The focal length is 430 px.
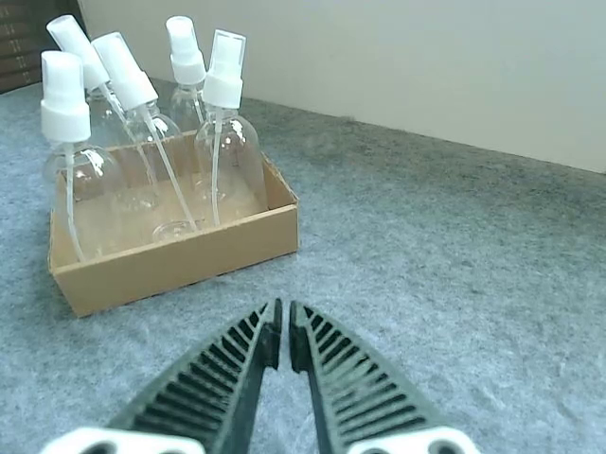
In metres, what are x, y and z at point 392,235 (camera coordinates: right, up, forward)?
(0.059, -0.006, 0.323)

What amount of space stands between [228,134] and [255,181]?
0.040 meters

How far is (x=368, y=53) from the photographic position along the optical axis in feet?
1.435

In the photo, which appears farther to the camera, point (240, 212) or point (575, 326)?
point (240, 212)

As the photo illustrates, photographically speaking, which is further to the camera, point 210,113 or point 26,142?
point 26,142

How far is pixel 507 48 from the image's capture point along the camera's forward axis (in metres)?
0.370

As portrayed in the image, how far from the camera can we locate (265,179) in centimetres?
35.0

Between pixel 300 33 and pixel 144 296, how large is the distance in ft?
1.084

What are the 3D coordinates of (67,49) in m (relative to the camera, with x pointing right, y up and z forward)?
(-0.160, 0.116, 0.278)

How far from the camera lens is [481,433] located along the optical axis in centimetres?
20.3

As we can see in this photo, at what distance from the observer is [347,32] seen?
1.431ft

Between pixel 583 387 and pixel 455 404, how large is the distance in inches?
2.68

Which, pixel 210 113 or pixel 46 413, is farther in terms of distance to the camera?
pixel 210 113

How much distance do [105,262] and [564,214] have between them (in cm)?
33.1

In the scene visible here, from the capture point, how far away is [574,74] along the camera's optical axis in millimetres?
354

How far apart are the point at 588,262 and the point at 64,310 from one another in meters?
0.346

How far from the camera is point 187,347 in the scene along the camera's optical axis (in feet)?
0.809

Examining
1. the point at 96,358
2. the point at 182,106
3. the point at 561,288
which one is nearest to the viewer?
the point at 96,358

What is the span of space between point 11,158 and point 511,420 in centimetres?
48.9

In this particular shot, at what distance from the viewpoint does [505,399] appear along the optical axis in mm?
217

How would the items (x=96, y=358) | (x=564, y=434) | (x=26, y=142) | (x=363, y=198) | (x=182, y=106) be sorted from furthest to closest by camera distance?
(x=26, y=142) > (x=363, y=198) > (x=182, y=106) > (x=96, y=358) > (x=564, y=434)

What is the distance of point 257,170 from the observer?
29.0 centimetres

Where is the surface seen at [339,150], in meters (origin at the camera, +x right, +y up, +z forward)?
(0.026, 0.078, 0.430)
